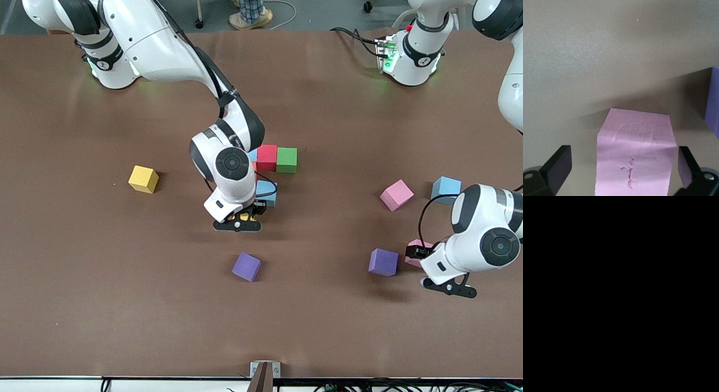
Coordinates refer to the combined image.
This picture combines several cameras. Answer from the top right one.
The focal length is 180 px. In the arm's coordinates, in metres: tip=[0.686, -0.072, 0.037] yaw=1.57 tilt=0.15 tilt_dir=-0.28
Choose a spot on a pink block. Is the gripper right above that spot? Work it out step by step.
Pink block: pixel (634, 154)
Spot straight below the gripper: (624, 156)
Error right in the image ≈ 0.010 m
Error up in the image ≈ 0.013 m
Image right, in the arm's axes = (cos(yaw), sin(yaw)) = (cos(1.57), sin(1.57)) = (0.001, 1.000)
Image up, in the arm's axes = (-sin(yaw), cos(yaw)) = (-1.000, 0.001)
Move = error right × image right + error up × image up = 0.010 × (0.001, 1.000) + 0.013 × (-1.000, 0.001) = (-0.013, 0.010) m
New position = tip + move = (0.686, -0.072) + (-0.013, 0.010) = (0.673, -0.062) m
Length of the move = √((-0.013)² + 0.010²) = 0.016 m
Lined up (within 0.02 m)? 0.016 < 0.02, so yes
